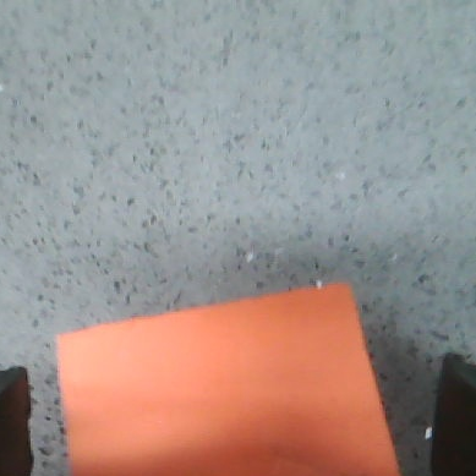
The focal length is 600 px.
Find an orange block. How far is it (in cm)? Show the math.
Location: (234, 458)
Edges: (72, 467), (388, 435)
Apparent size = sqrt((388 - 72)^2 + (467 - 435)^2) = 318 px
Actual size ≈ 5.7 cm
Depth = focal length * actual size / apparent size = 600 * 5.7 / 318 = 10.8 cm
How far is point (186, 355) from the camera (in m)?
0.12
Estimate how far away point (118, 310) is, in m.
0.18
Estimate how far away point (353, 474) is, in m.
0.11
